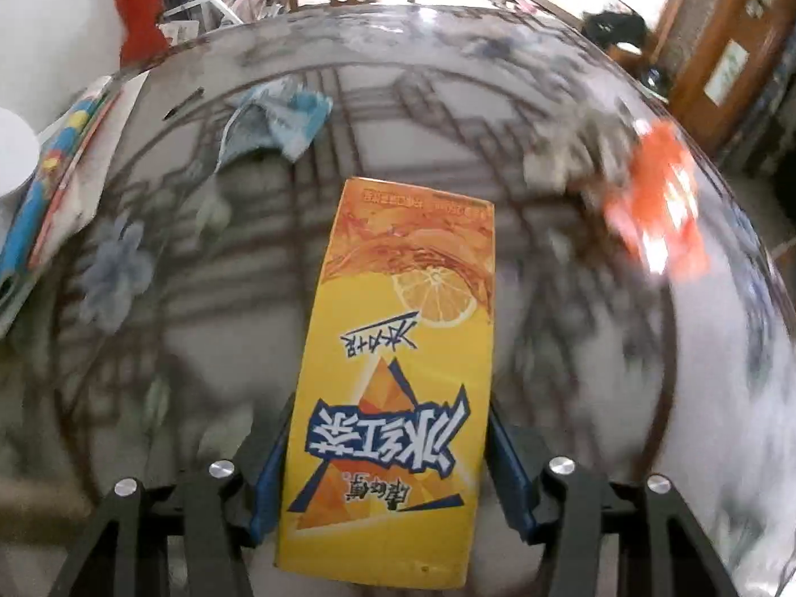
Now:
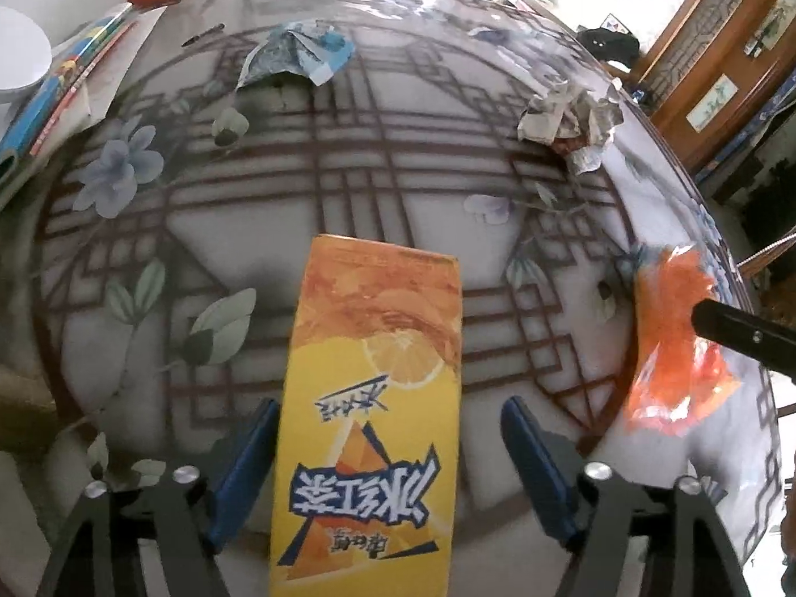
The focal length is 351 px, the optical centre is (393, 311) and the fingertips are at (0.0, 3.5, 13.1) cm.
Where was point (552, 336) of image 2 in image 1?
[566, 426]
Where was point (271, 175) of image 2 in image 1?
[255, 275]
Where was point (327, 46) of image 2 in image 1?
[299, 109]
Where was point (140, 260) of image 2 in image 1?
[144, 377]
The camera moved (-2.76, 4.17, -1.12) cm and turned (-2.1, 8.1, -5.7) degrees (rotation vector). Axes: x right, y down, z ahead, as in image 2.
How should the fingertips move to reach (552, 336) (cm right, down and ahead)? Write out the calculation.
In image 1: (566, 426)
Lens distortion: too large to triangulate
Depth by eye ≈ 17.1 cm
Right of the camera ≈ 8.4 cm
Down from the camera ≈ 1.4 cm
Offset = (right, down, depth) − fingertips = (8.4, 1.4, 17.1) − (0.0, 3.5, 13.1) = (8.4, -2.1, 4.0) cm
Is that point where the fingertips would close? no
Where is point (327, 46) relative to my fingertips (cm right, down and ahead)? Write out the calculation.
In image 1: (299, 109)
Lens distortion: too large to triangulate
Depth by eye ≈ 18.8 cm
Right of the camera ≈ -4.6 cm
Down from the camera ≈ -18.3 cm
Offset = (right, down, depth) − fingertips = (-4.6, -18.3, 18.8) − (0.0, 3.5, 13.1) = (-4.6, -21.8, 5.7) cm
Is that point where the fingertips would close? no
